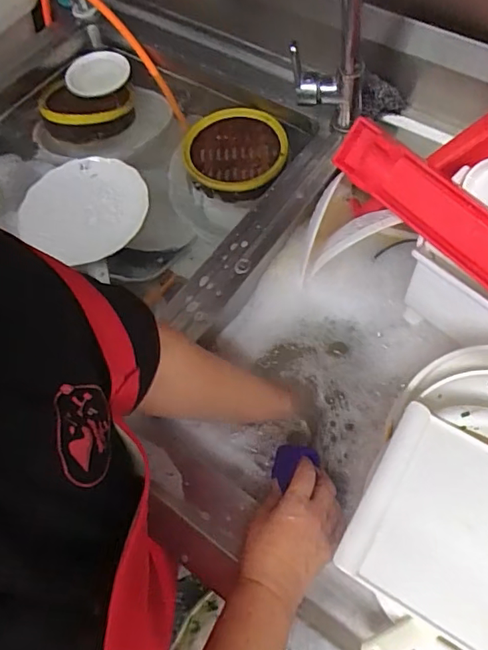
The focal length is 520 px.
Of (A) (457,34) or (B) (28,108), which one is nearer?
(A) (457,34)

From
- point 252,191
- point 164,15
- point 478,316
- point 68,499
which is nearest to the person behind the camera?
point 68,499

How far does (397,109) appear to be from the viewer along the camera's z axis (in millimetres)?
745

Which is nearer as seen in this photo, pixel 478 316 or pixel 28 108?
pixel 478 316

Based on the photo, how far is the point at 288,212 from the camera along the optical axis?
28.08 inches

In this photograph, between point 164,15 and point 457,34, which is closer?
point 457,34

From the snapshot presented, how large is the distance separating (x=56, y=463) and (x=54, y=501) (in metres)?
0.020

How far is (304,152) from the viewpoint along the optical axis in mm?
752

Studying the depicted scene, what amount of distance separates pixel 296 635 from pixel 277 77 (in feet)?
2.494

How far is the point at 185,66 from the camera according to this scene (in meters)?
0.892

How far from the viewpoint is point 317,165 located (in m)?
0.746

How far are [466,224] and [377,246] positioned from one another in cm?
14.9

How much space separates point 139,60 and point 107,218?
33.4 centimetres

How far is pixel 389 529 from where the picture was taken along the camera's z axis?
490 mm

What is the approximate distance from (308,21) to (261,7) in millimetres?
83

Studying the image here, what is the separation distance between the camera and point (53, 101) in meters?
0.911

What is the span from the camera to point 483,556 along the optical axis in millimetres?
480

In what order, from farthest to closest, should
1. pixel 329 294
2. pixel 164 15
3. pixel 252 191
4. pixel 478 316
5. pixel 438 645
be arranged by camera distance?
pixel 164 15 → pixel 252 191 → pixel 329 294 → pixel 478 316 → pixel 438 645

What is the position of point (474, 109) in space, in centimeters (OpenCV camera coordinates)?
(31.4, -29.4, 69.0)

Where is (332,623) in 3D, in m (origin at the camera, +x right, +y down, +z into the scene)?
(0.082, 0.275, 0.491)

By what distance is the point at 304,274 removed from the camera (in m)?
0.717

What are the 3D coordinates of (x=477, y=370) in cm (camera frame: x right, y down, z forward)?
(26.3, 5.1, 57.9)

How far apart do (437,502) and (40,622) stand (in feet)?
1.243
